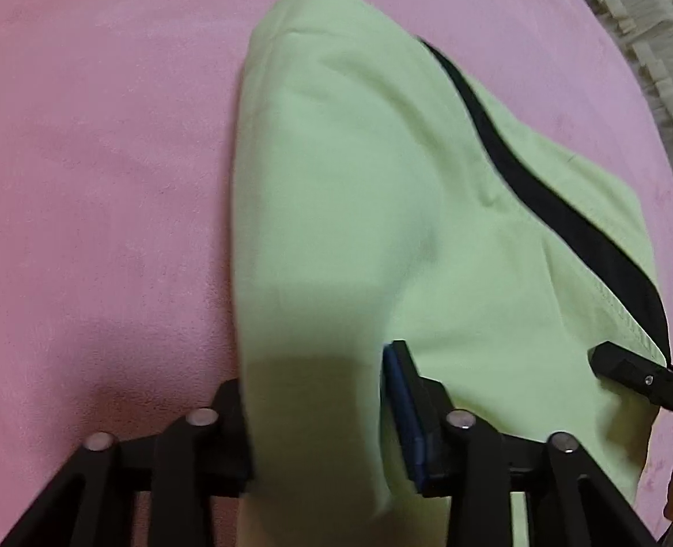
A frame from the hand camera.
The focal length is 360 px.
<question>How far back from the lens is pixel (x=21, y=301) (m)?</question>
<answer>Around 0.133 m.</answer>
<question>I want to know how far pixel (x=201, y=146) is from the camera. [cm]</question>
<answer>Around 18.1 cm.</answer>
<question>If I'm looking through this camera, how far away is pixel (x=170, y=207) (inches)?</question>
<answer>Around 6.7 in.</answer>
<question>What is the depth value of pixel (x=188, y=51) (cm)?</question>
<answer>Around 19.1 cm.</answer>
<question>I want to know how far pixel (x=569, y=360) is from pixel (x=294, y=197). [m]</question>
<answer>Around 0.234 m.</answer>
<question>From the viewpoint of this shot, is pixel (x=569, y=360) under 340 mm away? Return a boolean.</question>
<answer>True</answer>
